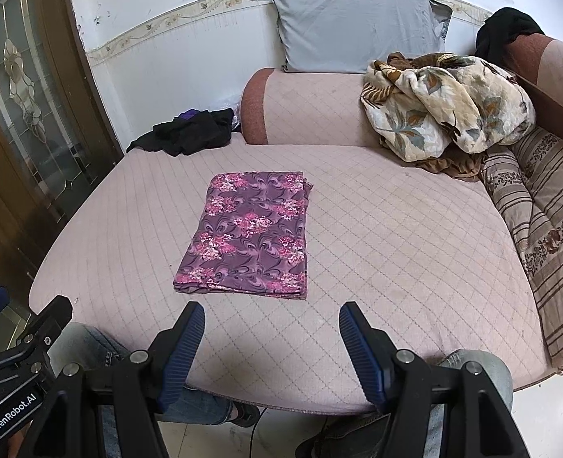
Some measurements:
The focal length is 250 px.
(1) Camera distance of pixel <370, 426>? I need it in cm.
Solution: I'd say 29.7 cm.
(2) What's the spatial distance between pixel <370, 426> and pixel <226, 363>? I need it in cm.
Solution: About 26.2 cm, straight-line.
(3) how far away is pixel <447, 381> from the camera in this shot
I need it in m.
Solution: Somewhere near 0.062 m.
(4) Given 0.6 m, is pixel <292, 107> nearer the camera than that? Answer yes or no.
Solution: No
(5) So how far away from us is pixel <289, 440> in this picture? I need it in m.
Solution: It's 0.508 m away.
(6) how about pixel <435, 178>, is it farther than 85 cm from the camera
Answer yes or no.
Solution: No
